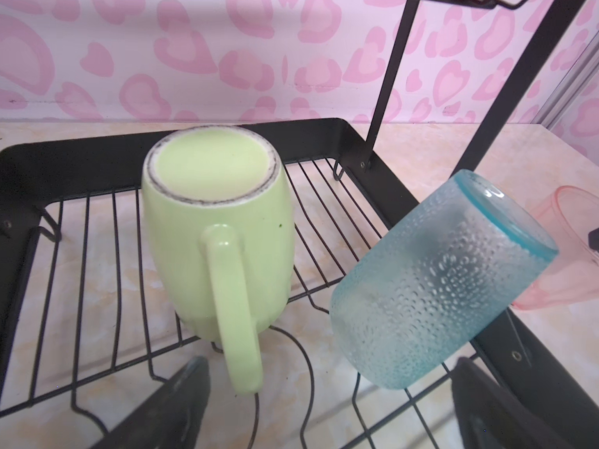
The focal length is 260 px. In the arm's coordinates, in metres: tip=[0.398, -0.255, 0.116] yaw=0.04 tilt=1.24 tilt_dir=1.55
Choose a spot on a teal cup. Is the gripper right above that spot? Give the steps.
Teal cup: at (429, 280)
Going straight down, the gripper lands at: (295, 427)
Gap right in the picture ≈ 0.053 m
Gap up in the picture ≈ 0.042 m
Picture right, in the arm's axes = (cos(yaw), sin(yaw)) = (cos(0.04), sin(0.04)) = (0.999, 0.040)
Picture up, in the arm's axes = (-sin(yaw), cos(yaw)) = (-0.040, 0.999)
Move = gap right · picture right + gap up · picture up = 0.053 · (0.999, 0.040) + 0.042 · (-0.040, 0.999) = (0.051, 0.044) m
Target = tip + move = (0.398, -0.255) + (0.051, 0.044) = (0.449, -0.211) m
Distance to move = √(0.051² + 0.044²) = 0.067 m
Lined up (within 0.02 m)? 0.067 ≥ 0.02, so no
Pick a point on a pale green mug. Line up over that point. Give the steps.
Pale green mug: at (214, 231)
Going straight down, the gripper lands at: (295, 427)
Gap right in the picture ≈ -0.048 m
Gap up in the picture ≈ 0.043 m
Picture right, in the arm's axes = (cos(yaw), sin(yaw)) = (cos(0.04), sin(0.04)) = (0.999, 0.040)
Picture up, in the arm's axes = (-sin(yaw), cos(yaw)) = (-0.040, 0.999)
Move = gap right · picture right + gap up · picture up = -0.048 · (0.999, 0.040) + 0.043 · (-0.040, 0.999) = (-0.050, 0.041) m
Target = tip + move = (0.398, -0.255) + (-0.050, 0.041) = (0.348, -0.214) m
Distance to move = √((-0.050)² + 0.041²) = 0.065 m
Lined up before moving (within 0.02 m)? 0.065 ≥ 0.02, so no
